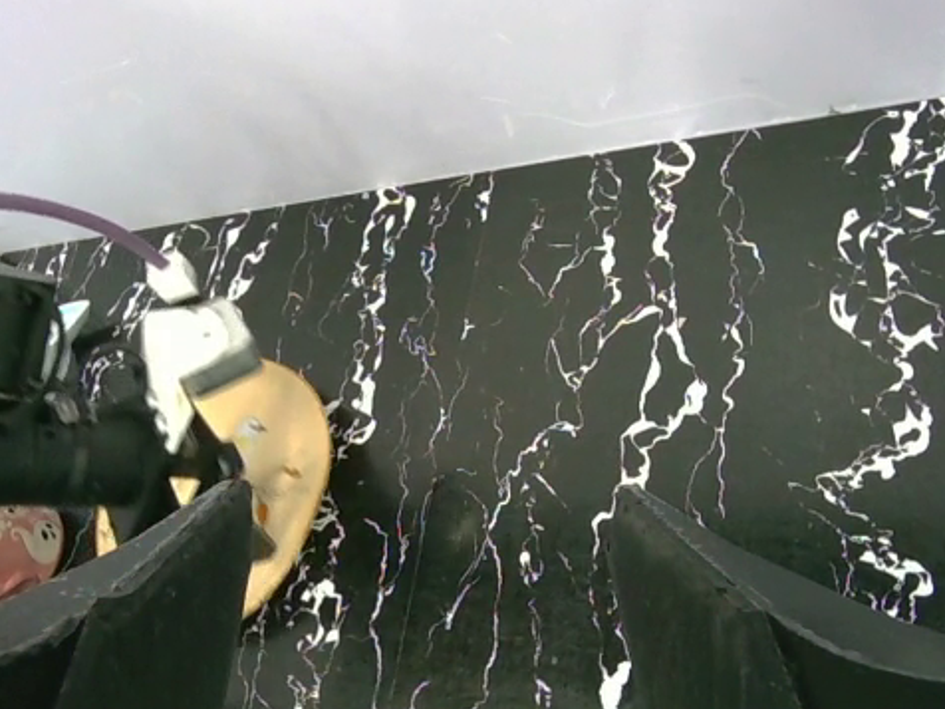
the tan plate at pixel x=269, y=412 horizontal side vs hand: left
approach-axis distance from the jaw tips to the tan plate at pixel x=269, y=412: 265 mm
